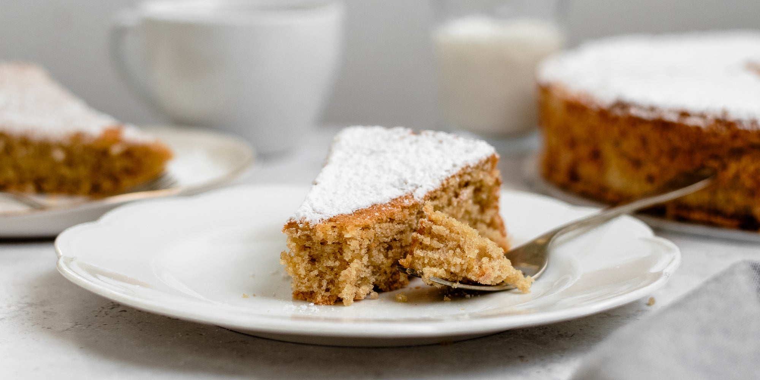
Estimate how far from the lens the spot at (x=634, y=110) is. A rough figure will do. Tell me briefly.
Maybe 48 cm.
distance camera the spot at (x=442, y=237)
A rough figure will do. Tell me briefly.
Around 37 cm.
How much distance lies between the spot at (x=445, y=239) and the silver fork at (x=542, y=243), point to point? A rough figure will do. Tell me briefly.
5 cm
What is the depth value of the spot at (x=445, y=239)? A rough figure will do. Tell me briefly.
37 cm.
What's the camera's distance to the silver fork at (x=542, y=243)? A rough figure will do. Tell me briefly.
Close to 40 cm.
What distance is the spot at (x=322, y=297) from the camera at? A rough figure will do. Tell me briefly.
Looks like 37 cm.
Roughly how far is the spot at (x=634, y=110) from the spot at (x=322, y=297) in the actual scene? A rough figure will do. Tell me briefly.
Around 18 cm.
